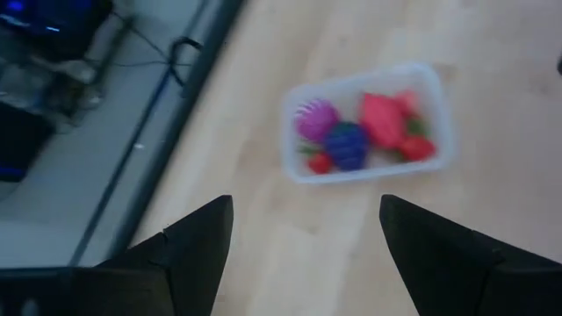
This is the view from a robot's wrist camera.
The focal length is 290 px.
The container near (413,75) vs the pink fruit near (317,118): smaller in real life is the pink fruit.
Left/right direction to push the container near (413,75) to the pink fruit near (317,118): left.
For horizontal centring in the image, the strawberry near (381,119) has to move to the left.
